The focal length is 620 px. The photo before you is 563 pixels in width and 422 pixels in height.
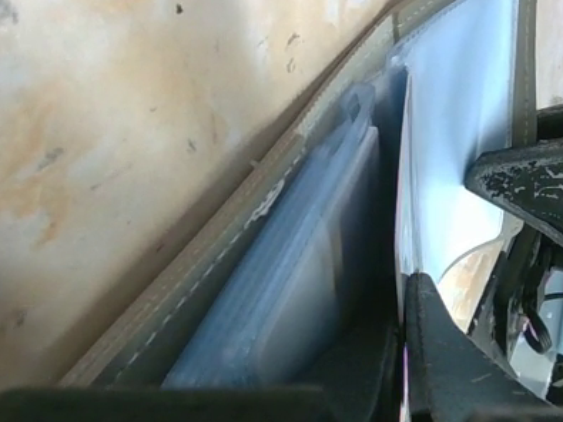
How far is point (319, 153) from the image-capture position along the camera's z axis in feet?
0.348

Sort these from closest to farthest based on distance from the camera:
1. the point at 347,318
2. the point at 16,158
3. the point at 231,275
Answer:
the point at 16,158, the point at 231,275, the point at 347,318

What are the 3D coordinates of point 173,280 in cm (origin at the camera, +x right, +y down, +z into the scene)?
(-1.4, 0.9, 8.5)

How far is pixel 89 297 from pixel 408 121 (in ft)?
0.271

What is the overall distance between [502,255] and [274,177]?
0.254 meters

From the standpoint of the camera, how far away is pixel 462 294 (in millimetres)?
255

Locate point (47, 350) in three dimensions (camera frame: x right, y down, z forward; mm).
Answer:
(-25, 16, 75)

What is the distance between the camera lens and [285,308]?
0.087 metres

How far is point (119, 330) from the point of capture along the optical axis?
0.082 meters

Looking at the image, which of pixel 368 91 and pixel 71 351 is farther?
pixel 368 91

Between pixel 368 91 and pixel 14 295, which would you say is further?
pixel 368 91

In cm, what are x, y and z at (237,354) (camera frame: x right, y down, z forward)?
(-0.5, 1.8, 7.9)

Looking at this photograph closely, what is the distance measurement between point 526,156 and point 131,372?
13.3cm

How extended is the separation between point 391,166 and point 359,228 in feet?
0.071

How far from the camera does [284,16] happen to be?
0.098 metres

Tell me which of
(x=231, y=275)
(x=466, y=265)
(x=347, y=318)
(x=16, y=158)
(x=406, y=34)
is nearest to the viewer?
(x=16, y=158)

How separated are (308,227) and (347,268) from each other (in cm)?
1.7

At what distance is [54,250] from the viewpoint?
7.3cm

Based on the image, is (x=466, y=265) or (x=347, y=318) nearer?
(x=347, y=318)

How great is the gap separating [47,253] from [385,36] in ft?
0.272

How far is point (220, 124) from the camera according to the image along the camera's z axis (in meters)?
0.091

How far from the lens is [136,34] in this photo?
75 mm

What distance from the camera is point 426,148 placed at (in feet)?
0.522
